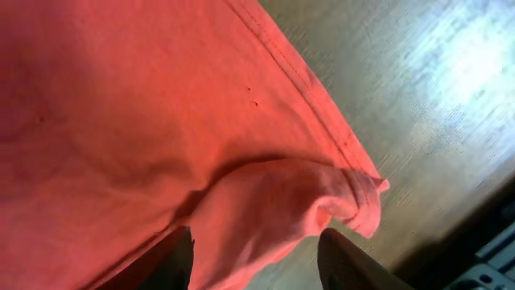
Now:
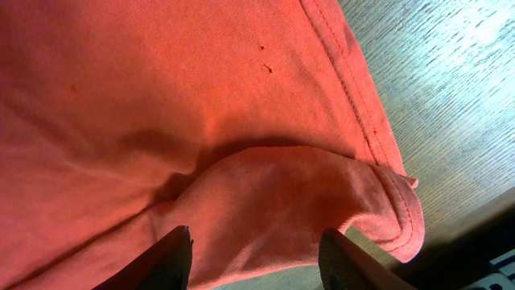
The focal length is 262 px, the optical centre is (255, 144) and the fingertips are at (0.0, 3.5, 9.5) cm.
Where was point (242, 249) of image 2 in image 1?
[245, 245]
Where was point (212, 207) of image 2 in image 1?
[220, 214]
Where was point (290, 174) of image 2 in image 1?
[275, 179]
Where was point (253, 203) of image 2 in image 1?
[250, 206]
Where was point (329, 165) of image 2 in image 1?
[305, 169]
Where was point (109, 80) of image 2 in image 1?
[141, 123]
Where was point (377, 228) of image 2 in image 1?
[340, 209]
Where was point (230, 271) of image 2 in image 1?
[238, 266]
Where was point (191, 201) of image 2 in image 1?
[204, 212]
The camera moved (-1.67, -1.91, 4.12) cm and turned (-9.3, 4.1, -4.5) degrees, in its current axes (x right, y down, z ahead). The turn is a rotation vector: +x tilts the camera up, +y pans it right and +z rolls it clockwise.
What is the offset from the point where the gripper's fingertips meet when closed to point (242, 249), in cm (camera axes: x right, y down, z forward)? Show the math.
In image 1: (245, 245)
Lens distortion: small
With the camera's turn undone = (245, 245) rotated by (9.3, -4.1, 4.5) degrees = (221, 197)
Parallax in y = 197 - 249 = -52 px
Pixels from centre = 197 - 144 = 53 px
Depth = (focal length × move down - pixels from centre × move ahead) / parallax = (262 × (-1.91) - 53 × 4.12) / (-52) = (-500.42 - 218.36) / (-52) = -718.78 / (-52) = 13.8 cm
Right of the camera = (x - centre x) × depth / focal length = (242 - 255) × 13.8 / 262 = -0.7 cm
Down from the camera = (y - centre y) × depth / focal length = (249 - 144) × 13.8 / 262 = 5.5 cm
Offset = (right, down, depth) - fingertips = (-0.7, 5.5, 13.8) - (0.0, 3.5, 9.5) = (-0.7, 2.0, 4.3) cm
Would the fingertips close on that exact spot? no
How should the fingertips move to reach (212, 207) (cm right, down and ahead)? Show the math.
In image 1: (220, 214)
Lens distortion: small
With the camera's turn undone = (220, 214) rotated by (9.3, -4.1, 4.5) degrees = (198, 167)
Parallax in y = 167 - 207 = -40 px
Pixels from centre = 167 - 144 = 23 px
Depth = (focal length × move down - pixels from centre × move ahead) / parallax = (262 × (-1.91) - 23 × 4.12) / (-40) = (-500.42 - 94.76) / (-40) = -595.18 / (-40) = 14.9 cm
Right of the camera = (x - centre x) × depth / focal length = (212 - 255) × 14.9 / 262 = -2.4 cm
Down from the camera = (y - centre y) × depth / focal length = (207 - 144) × 14.9 / 262 = 3.6 cm
Offset = (right, down, depth) - fingertips = (-2.4, 3.6, 14.9) - (0.0, 3.5, 9.5) = (-2.4, 0.1, 5.4) cm
Would the fingertips close on that exact spot? no
